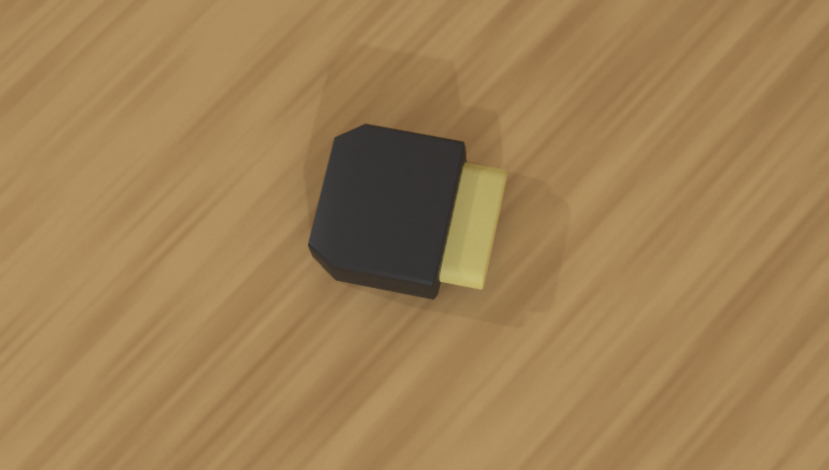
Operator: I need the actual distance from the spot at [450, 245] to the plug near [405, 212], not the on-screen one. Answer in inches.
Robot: The direct distance between the spot at [450, 245] and the plug near [405, 212] works out to 0.5 inches.
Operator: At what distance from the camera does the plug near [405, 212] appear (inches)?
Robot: The estimated depth of the plug near [405, 212] from the camera is 12.0 inches.
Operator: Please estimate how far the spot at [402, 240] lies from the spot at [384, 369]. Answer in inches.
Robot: The estimated distance from the spot at [384, 369] to the spot at [402, 240] is 1.1 inches.
